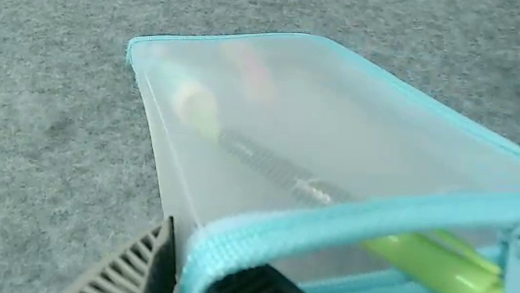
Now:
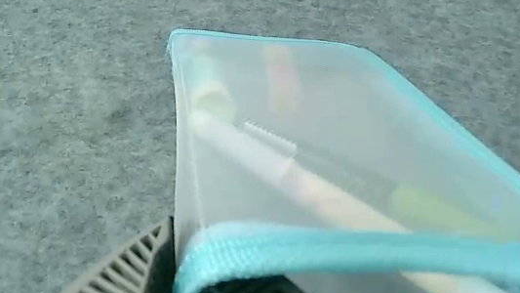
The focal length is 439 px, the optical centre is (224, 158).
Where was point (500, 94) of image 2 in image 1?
[433, 76]
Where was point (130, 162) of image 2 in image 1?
[73, 174]
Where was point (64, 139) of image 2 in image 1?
[4, 156]
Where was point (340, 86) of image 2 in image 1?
[279, 80]
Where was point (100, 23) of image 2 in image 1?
[35, 36]
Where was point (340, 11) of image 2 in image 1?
[278, 6]
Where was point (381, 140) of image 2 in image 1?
[321, 130]
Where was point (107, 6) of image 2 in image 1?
[43, 17]
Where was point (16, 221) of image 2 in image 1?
out of view
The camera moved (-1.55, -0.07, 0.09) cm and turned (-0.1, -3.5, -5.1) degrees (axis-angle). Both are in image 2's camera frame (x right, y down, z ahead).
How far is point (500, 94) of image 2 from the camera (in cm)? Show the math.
In image 1: (433, 76)
Lens distortion: small
With the camera's turn undone = (433, 76) rotated by (0.1, 3.5, 5.1) degrees = (474, 93)
Parallax in x = 474 - 500 = -26 px
Pixels from centre = 474 - 224 = 250 px
Depth = (focal length · move right - pixels from centre · move ahead) / parallax = (439 · (-1.55) - 250 · 0.09) / (-26) = (-680.45 - 22.5) / (-26) = -702.95 / (-26) = 27.0 cm
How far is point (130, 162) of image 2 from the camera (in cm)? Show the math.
In image 1: (73, 174)
Lens distortion: small
With the camera's turn undone = (73, 174) rotated by (0.1, 3.5, 5.1) degrees = (102, 161)
Parallax in x = 102 - 130 = -28 px
Pixels from centre = 102 - 224 = -122 px
Depth = (focal length · move right - pixels from centre · move ahead) / parallax = (439 · (-1.55) - (-122) · 0.09) / (-28) = (-680.45 - (-10.98)) / (-28) = -669.47 / (-28) = 23.9 cm
